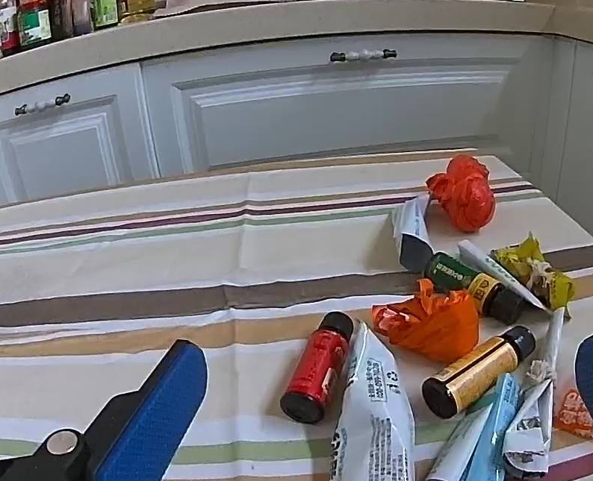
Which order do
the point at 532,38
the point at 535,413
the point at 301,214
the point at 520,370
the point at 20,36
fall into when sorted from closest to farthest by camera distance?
1. the point at 535,413
2. the point at 520,370
3. the point at 301,214
4. the point at 20,36
5. the point at 532,38

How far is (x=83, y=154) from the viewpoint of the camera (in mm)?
787

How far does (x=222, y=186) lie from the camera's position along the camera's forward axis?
0.500 meters

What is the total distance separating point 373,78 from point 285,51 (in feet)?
0.556

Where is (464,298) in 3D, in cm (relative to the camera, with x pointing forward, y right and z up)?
(23.8, 9.2, -3.3)

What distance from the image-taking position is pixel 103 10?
86.7 cm

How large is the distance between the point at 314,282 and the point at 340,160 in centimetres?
24.2

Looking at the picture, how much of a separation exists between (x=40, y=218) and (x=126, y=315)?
258 millimetres

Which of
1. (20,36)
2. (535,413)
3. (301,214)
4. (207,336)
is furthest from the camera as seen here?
(20,36)

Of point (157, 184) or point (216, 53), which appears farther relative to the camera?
point (216, 53)

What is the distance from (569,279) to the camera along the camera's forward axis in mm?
264

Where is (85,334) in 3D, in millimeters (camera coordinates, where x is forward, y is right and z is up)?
(303, -155, -68)

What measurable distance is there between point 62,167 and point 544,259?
81.6cm

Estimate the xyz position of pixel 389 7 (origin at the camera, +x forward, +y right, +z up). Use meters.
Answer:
(0.711, 0.148, 0.407)

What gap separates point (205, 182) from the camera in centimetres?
51.8

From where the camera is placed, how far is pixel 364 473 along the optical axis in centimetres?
17.4

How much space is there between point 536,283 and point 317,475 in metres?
0.192

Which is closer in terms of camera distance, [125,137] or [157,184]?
[157,184]

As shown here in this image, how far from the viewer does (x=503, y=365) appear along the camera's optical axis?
0.711ft

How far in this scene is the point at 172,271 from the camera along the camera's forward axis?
1.198 feet

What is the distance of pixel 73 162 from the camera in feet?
2.596

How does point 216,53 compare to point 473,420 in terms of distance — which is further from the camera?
point 216,53

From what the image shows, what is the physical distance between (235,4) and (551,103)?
0.679 m
